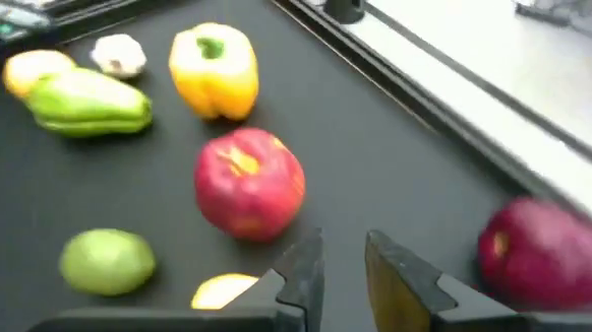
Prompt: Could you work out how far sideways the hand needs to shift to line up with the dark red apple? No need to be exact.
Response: 5 inches right or so.

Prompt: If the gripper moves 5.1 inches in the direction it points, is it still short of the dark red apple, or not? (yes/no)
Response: no

